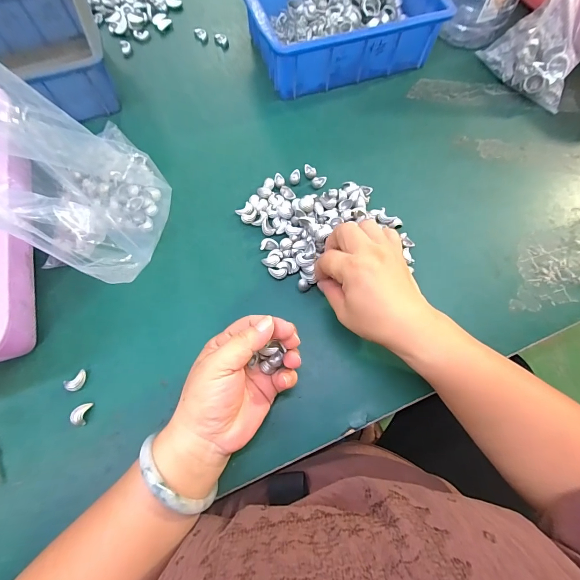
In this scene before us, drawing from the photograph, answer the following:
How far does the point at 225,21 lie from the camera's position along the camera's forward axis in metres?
0.483

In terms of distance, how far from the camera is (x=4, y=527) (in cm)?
25.7

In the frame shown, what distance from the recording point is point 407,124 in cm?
41.2

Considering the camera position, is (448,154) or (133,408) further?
(448,154)

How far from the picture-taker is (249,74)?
1.495ft

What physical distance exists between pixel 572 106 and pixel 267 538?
23.88 inches

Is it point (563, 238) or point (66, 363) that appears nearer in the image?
point (66, 363)

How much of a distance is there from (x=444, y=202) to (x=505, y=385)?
0.230 metres

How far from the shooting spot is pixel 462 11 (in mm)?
459

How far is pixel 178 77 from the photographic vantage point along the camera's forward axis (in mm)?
455

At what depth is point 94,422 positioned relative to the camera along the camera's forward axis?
288 millimetres

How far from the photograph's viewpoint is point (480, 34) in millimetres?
466

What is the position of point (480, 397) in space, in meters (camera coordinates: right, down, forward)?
(0.145, 0.082, 0.241)

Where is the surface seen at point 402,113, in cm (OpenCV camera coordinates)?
(14.9, -23.3, 41.9)

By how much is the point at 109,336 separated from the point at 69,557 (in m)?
0.171

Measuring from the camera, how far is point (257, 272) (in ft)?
1.123

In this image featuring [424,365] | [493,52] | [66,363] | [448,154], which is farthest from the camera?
[493,52]

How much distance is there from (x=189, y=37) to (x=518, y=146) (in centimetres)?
49.0

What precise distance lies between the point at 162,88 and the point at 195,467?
477 millimetres

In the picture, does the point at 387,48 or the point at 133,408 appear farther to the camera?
the point at 387,48

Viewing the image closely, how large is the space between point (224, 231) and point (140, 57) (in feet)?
1.062

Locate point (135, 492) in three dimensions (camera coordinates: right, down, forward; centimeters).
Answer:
(-10.7, 14.0, 21.9)

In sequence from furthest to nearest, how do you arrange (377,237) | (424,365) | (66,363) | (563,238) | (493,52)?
(493,52) > (563,238) > (66,363) > (377,237) > (424,365)
